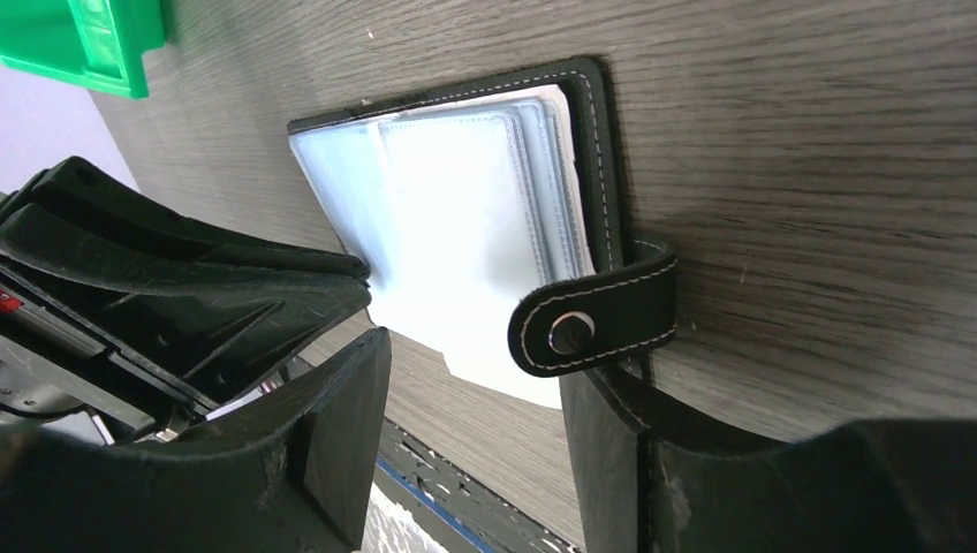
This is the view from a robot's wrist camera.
Operator check: the snap strap left or right of TCP?
Right for the snap strap.
